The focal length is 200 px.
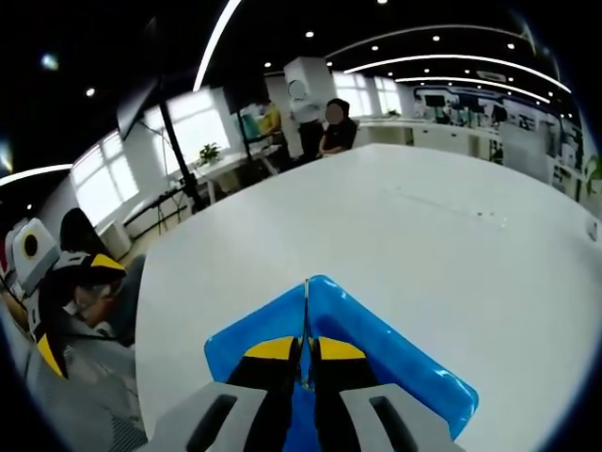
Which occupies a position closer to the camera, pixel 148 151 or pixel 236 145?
pixel 148 151

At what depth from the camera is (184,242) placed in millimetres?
443

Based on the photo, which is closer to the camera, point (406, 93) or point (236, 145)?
point (236, 145)

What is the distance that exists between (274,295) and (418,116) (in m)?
6.057

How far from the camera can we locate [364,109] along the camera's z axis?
4568 millimetres

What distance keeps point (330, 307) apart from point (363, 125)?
314.2 cm

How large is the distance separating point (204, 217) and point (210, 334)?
0.443 m

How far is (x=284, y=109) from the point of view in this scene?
381.4cm

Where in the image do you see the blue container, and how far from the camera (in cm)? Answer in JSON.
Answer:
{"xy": [395, 363], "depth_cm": 11.3}

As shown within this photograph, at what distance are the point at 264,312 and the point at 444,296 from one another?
0.188 meters

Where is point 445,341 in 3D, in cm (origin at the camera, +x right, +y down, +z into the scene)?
(13.3, 9.3, 13.3)

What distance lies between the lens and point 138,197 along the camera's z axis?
9.461ft

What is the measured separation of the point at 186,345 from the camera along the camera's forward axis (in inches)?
7.55

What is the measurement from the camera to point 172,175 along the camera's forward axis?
315.8 centimetres

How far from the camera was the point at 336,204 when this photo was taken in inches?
16.09

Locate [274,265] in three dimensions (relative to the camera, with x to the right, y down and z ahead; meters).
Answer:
(-0.043, 0.034, 0.290)

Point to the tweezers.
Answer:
(307, 311)

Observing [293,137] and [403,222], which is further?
[293,137]

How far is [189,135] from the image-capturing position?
120.87 inches
